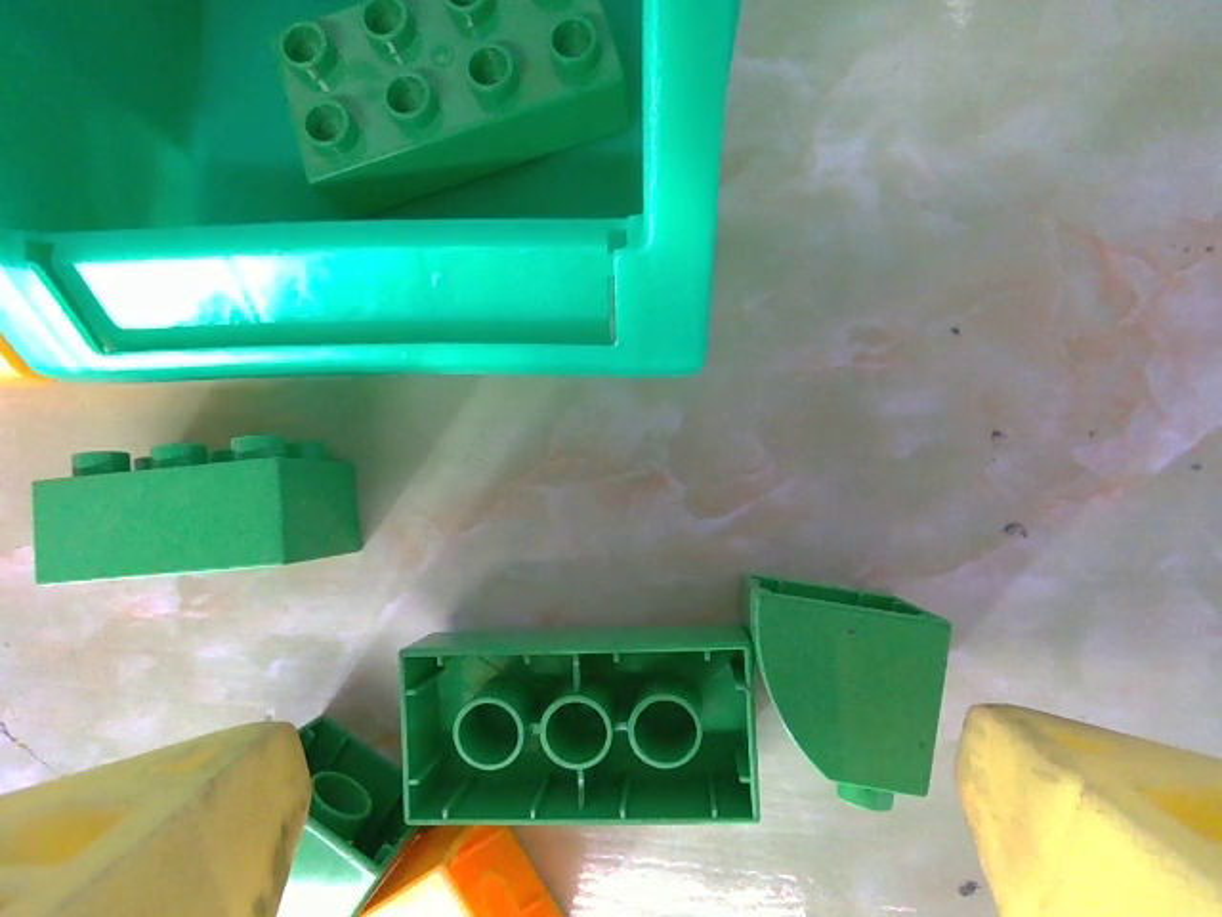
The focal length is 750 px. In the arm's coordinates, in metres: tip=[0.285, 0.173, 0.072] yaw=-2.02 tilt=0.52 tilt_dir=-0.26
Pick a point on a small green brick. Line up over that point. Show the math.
Small green brick: pixel (354, 814)
Going straight down, the gripper lands at: (654, 677)
Error right in the picture ≈ -0.057 m
Error up in the picture ≈ -0.025 m
Picture right, in the arm's axes = (cos(yaw), sin(yaw)) = (cos(-2.02), sin(-2.02)) = (-0.434, -0.901)
Picture up, in the arm's axes = (-sin(yaw), cos(yaw)) = (0.901, -0.434)
Move = error right × picture right + error up × picture up = -0.057 × (-0.434, -0.901) + (-0.025) × (0.901, -0.434) = (0.002, 0.062) m
New position = tip + move = (0.285, 0.173) + (0.002, 0.062) = (0.287, 0.235) m
Length of the move = √(0.002² + 0.062²) = 0.062 m
Lined up to begin with (within 0.02 m)? 0.062 ≥ 0.02, so no
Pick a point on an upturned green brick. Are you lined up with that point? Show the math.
Upturned green brick: pixel (579, 726)
Going straight down, the gripper lands at: (654, 677)
Error right in the picture ≈ -0.014 m
Error up in the picture ≈ -0.009 m
Picture right, in the arm's axes = (cos(yaw), sin(yaw)) = (cos(-2.02), sin(-2.02)) = (-0.434, -0.901)
Picture up, in the arm's axes = (-sin(yaw), cos(yaw)) = (0.901, -0.434)
Move = error right × picture right + error up × picture up = -0.014 × (-0.434, -0.901) + (-0.009) × (0.901, -0.434) = (-0.002, 0.017) m
New position = tip + move = (0.285, 0.173) + (-0.002, 0.017) = (0.283, 0.190) m
Length of the move = √((-0.002)² + 0.017²) = 0.017 m
Lined up (within 0.02 m)? 0.017 < 0.02, so yes
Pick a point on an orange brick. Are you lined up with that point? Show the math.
Orange brick: pixel (470, 879)
Going straight down, the gripper lands at: (654, 677)
Error right in the picture ≈ -0.033 m
Error up in the picture ≈ -0.034 m
Picture right, in the arm's axes = (cos(yaw), sin(yaw)) = (cos(-2.02), sin(-2.02)) = (-0.434, -0.901)
Picture up, in the arm's axes = (-sin(yaw), cos(yaw)) = (0.901, -0.434)
Move = error right × picture right + error up × picture up = -0.033 × (-0.434, -0.901) + (-0.034) × (0.901, -0.434) = (-0.016, 0.044) m
New position = tip + move = (0.285, 0.173) + (-0.016, 0.044) = (0.269, 0.217) m
Length of the move = √((-0.016)² + 0.044²) = 0.047 m
Lined up (within 0.02 m)? 0.047 ≥ 0.02, so no
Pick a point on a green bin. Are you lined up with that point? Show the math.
Green bin: pixel (384, 297)
Going straight down, the gripper lands at: (654, 677)
Error right in the picture ≈ -0.041 m
Error up in the picture ≈ 0.066 m
Picture right, in the arm's axes = (cos(yaw), sin(yaw)) = (cos(-2.02), sin(-2.02)) = (-0.434, -0.901)
Picture up, in the arm's axes = (-sin(yaw), cos(yaw)) = (0.901, -0.434)
Move = error right × picture right + error up × picture up = -0.041 × (-0.434, -0.901) + 0.066 × (0.901, -0.434) = (0.077, 0.008) m
New position = tip + move = (0.285, 0.173) + (0.077, 0.008) = (0.362, 0.181) m
Length of the move = √(0.077² + 0.008²) = 0.077 m
Lined up (within 0.02 m)? 0.077 ≥ 0.02, so no
